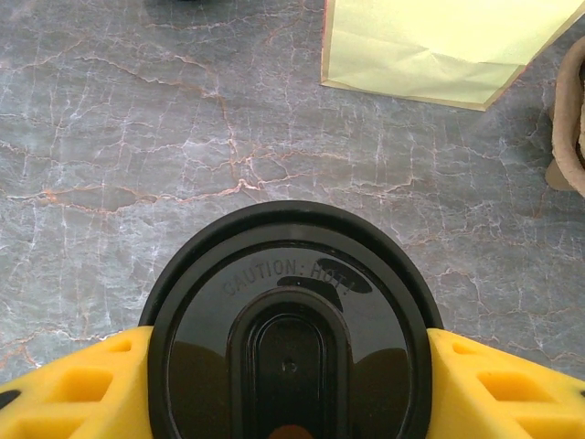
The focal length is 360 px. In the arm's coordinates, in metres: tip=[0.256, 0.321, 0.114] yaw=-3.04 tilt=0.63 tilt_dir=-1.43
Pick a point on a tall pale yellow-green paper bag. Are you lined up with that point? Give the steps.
Tall pale yellow-green paper bag: at (450, 52)
Spot straight below the gripper: (297, 351)
Offset right in the picture: about 0.077 m
Offset up in the picture: about 0.134 m
Picture right, in the arm's axes = (cos(yaw), sin(yaw)) = (cos(-3.04), sin(-3.04)) = (-0.995, -0.101)
Picture up, in the arm's axes = (-sin(yaw), cos(yaw)) = (0.101, -0.995)
Move = offset right * picture right + offset up * picture up = 0.077 * (-0.995, -0.101) + 0.134 * (0.101, -0.995) = (-0.063, -0.141) m
New position = tip + move = (0.256, 0.321) + (-0.063, -0.141) = (0.193, 0.180) m
Length of the move = sqrt((-0.063)^2 + (-0.141)^2) = 0.154 m
Lined up (within 0.02 m)? 0.154 >= 0.02, so no
